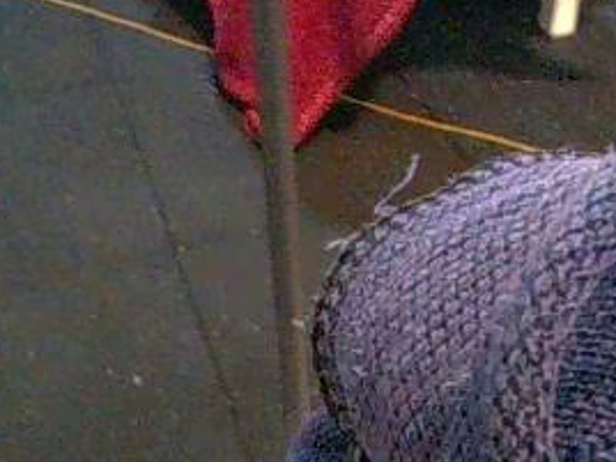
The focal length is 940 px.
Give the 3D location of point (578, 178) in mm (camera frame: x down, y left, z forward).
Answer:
(-4, -20, 69)

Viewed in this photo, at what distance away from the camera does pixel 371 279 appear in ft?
0.27

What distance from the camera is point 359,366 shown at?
0.259 ft

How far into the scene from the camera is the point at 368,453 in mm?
77

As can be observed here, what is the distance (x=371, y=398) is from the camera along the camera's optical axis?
0.07m

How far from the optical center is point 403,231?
0.272 ft

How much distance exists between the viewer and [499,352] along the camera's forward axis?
2.50 inches

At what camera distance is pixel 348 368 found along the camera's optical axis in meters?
0.08

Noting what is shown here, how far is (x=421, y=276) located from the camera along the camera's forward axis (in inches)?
2.97

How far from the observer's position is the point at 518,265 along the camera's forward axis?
0.07 metres
